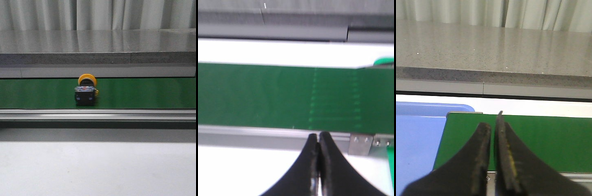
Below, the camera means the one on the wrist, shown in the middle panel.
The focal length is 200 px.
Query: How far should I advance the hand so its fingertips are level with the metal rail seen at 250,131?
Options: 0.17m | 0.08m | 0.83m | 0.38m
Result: 0.17m
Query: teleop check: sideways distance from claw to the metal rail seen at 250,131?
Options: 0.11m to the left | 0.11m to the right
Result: 0.11m to the left
